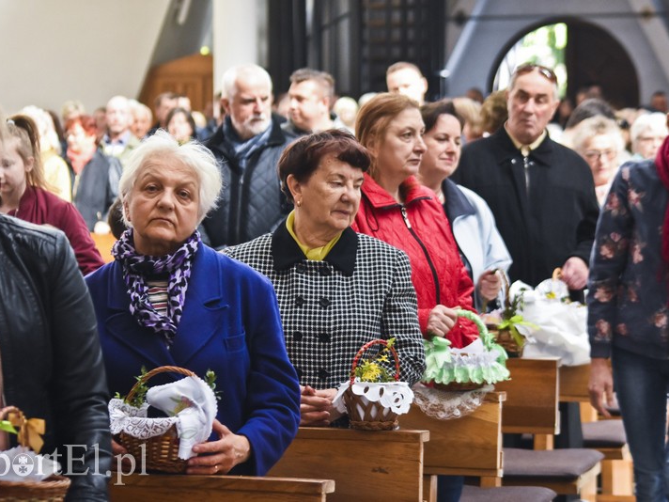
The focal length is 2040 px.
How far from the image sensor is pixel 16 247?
389 centimetres

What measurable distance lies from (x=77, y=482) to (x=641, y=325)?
3393 mm

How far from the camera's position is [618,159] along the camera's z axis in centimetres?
1194

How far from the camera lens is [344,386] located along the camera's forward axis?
5.88 meters

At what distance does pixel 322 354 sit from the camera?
6245 mm

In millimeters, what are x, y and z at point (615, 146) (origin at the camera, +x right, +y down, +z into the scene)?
(1601, -596, 11615)

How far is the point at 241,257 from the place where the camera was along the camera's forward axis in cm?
641

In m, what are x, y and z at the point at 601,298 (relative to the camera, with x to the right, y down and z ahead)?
(0.93, 0.16, 7.09)

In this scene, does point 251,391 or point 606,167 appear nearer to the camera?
point 251,391

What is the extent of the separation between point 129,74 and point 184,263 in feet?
81.1

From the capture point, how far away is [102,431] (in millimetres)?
3950

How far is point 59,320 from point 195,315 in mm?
1128

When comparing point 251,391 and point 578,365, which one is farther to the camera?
point 578,365

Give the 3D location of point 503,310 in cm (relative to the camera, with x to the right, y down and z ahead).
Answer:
(71, 25, 854)

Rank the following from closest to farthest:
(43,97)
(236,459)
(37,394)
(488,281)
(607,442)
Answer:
(37,394) < (236,459) < (488,281) < (607,442) < (43,97)

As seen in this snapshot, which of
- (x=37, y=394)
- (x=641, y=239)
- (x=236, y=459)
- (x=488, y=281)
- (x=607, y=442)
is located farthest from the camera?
(x=607, y=442)

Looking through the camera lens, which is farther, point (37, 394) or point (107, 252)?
point (107, 252)

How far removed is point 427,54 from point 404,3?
30.6 inches

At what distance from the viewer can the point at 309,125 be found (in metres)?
12.9

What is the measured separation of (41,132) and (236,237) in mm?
5361

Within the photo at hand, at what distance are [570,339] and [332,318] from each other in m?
2.84

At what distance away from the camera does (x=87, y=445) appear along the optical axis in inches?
154

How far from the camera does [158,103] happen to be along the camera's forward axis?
19950mm
